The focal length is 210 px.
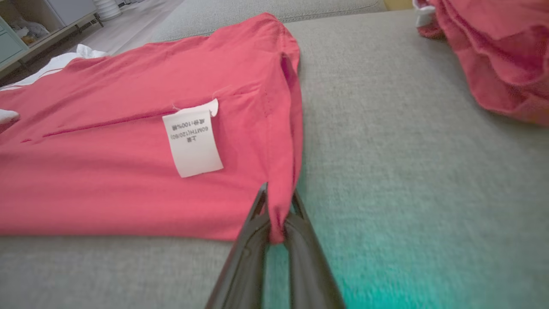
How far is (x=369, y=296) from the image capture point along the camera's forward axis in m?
0.08

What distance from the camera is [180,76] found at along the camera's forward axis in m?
0.19

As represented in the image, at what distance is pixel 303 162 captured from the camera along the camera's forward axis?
11.6 cm

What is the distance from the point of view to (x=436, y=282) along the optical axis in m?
0.08

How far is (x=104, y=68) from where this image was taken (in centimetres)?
23.0

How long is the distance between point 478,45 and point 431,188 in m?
0.09

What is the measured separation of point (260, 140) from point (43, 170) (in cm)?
15.0

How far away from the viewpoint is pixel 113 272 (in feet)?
0.32

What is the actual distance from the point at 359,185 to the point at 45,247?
172 mm

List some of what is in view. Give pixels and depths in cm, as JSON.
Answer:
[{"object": "garment", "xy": [107, 171], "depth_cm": 12.6}]

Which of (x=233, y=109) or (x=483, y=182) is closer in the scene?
(x=483, y=182)

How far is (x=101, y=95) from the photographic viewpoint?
0.19 m

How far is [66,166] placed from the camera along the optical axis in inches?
5.27

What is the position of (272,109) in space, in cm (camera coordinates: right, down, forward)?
(-0.1, -3.6, 12.3)

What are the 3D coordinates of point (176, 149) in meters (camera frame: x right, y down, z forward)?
(-0.051, -0.011, 0.109)

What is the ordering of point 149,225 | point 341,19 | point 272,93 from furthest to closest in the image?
point 341,19
point 272,93
point 149,225

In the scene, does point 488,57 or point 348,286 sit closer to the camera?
point 348,286

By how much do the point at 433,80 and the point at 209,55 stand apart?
190 millimetres
